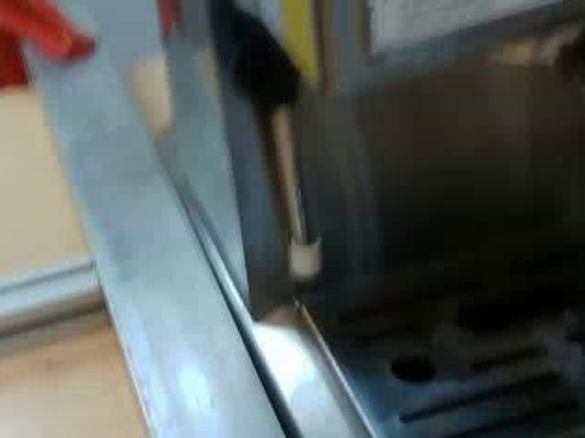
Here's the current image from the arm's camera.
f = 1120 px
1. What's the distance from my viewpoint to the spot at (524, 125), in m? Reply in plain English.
The distance between the lens and the spot at (524, 125) is 0.481 m.
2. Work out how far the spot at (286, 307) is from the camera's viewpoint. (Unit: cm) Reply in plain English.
The spot at (286, 307) lies at roughly 49.1 cm from the camera.
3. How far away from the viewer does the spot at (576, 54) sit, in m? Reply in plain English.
In this image, the depth of the spot at (576, 54) is roughly 0.361 m.
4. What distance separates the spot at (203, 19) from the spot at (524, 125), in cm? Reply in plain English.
A straight line from the spot at (203, 19) to the spot at (524, 125) would be 14.2 cm long.
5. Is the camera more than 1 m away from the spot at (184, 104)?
No.
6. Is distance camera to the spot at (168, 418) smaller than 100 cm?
Yes.
